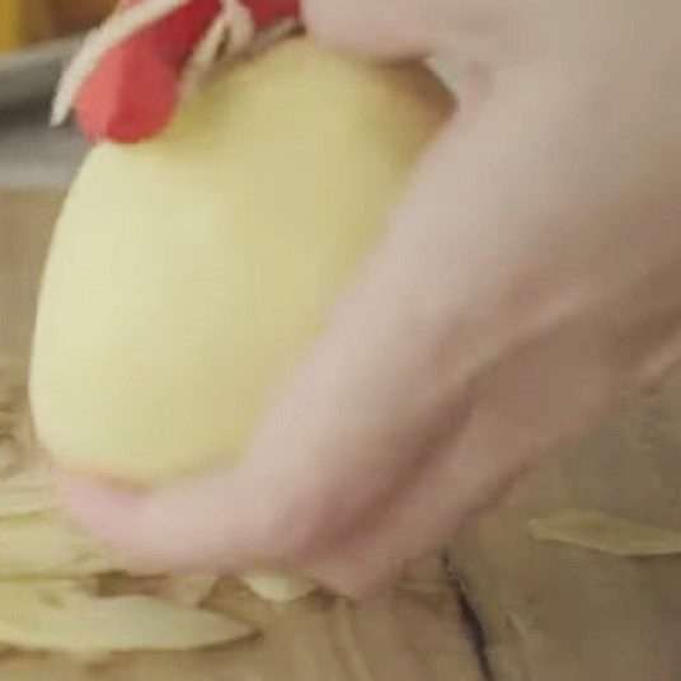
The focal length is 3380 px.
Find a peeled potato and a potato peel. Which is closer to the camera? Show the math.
Peeled potato: pixel (217, 256), depth ≈ 62.0 cm
Potato peel: pixel (80, 619), depth ≈ 68.9 cm
Compare the depths: 62.0 < 68.9
Answer: peeled potato
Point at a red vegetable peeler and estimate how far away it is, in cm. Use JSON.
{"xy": [164, 50], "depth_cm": 62.0}
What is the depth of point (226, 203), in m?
0.621
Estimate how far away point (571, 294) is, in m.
0.565
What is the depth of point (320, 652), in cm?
69.1
